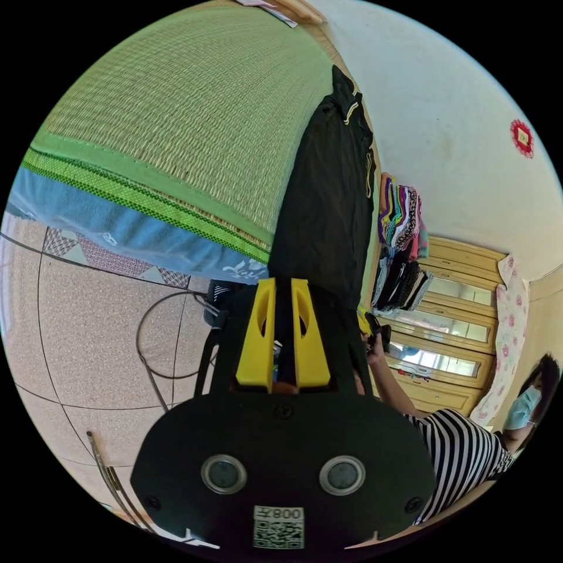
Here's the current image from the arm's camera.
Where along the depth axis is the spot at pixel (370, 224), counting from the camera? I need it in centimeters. 56.0 centimeters
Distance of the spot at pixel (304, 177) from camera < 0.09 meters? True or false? False
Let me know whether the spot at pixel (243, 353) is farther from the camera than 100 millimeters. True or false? False
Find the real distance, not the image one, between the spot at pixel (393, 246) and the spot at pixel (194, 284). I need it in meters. 1.216 meters
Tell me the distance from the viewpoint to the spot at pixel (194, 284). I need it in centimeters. 61.4 centimeters
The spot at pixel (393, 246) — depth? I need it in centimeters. 98.8 centimeters
